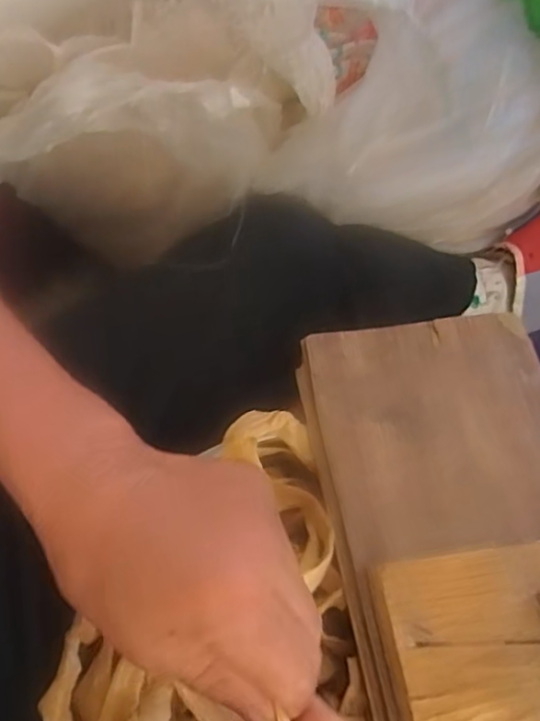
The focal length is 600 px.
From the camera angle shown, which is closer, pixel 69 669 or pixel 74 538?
pixel 74 538

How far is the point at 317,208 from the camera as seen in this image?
0.50 m

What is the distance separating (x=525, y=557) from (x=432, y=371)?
119mm

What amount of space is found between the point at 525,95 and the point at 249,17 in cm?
34.8

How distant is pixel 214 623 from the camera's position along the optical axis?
0.671 ft

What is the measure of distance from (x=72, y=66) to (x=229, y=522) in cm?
32.1

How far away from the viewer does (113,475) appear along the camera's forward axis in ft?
0.75

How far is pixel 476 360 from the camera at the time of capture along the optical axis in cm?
40.9

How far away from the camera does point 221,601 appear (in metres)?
0.20

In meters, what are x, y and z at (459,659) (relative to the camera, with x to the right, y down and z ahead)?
(0.094, 0.148, 0.324)

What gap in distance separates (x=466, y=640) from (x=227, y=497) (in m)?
0.17

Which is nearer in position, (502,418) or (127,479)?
(127,479)

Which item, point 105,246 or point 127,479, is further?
point 105,246

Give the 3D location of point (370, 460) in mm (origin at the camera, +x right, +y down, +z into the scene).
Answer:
(60, 59, 379)

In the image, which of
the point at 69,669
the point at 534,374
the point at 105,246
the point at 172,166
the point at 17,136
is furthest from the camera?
the point at 105,246

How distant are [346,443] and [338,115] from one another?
0.23 metres

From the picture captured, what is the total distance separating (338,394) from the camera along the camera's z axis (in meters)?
0.39

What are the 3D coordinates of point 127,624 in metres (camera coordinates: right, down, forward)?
(-0.049, 0.089, 0.212)

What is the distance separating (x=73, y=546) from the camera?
21.9 cm

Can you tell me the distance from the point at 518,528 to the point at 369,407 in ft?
0.35

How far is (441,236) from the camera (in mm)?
628

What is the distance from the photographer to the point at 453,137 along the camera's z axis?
530 mm

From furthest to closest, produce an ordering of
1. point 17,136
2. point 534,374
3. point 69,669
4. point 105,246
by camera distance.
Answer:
1. point 105,246
2. point 534,374
3. point 17,136
4. point 69,669
